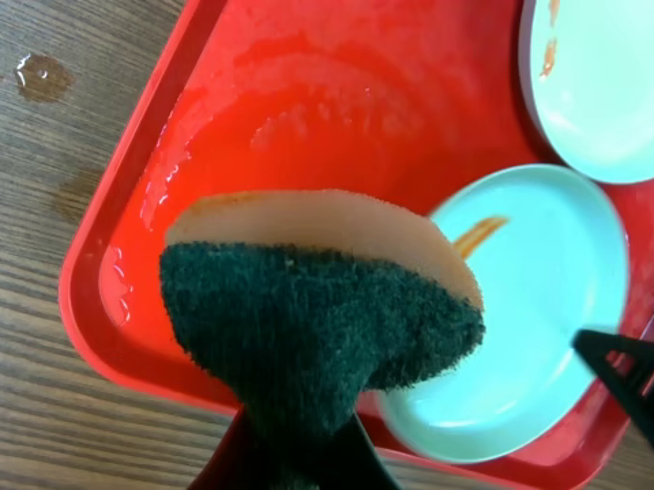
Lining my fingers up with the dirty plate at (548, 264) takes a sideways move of 16.1 centimetres right.
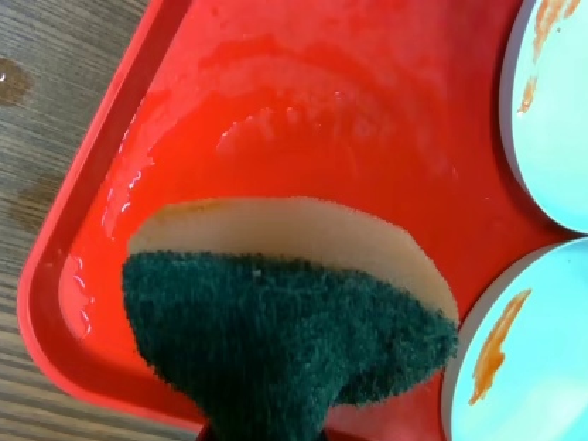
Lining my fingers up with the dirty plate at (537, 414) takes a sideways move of 19.5 centimetres right.
